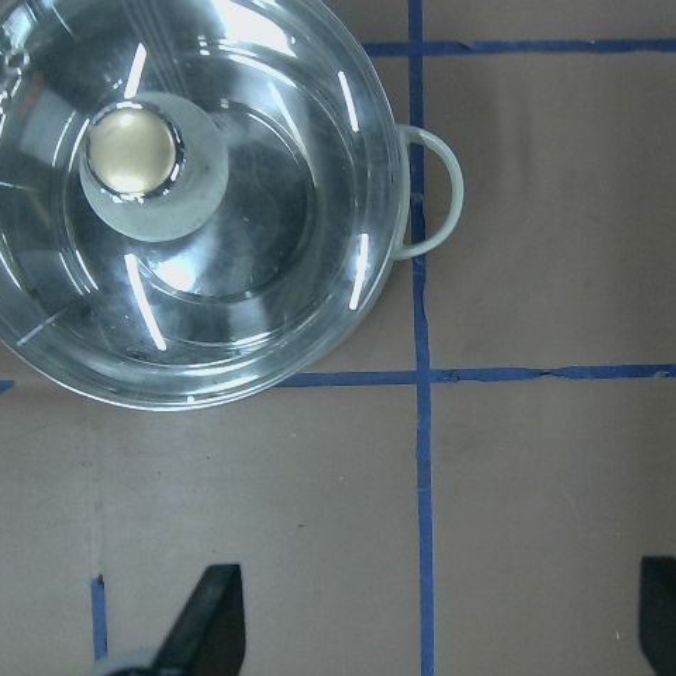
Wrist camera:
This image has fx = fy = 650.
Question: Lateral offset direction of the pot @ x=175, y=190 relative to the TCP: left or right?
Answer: I'm going with left.

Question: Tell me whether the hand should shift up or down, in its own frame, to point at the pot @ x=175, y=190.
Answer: Go up.

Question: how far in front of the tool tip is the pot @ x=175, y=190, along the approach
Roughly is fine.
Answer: 14 cm from the fingertips.

